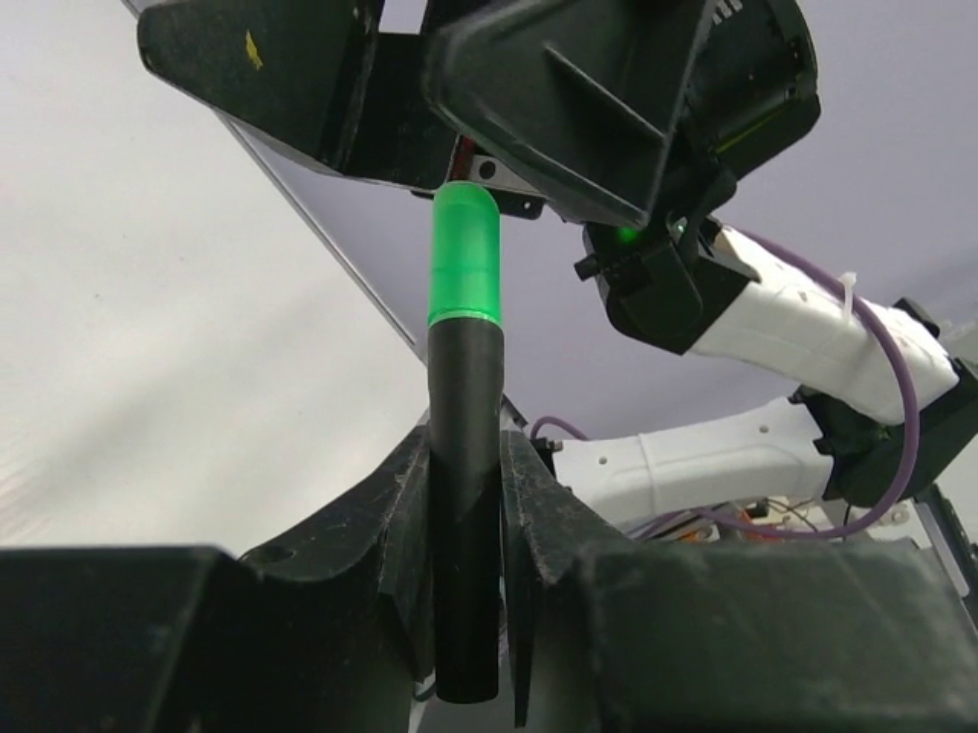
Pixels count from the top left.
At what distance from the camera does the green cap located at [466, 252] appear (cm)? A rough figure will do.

13

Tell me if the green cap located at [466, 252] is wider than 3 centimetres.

No

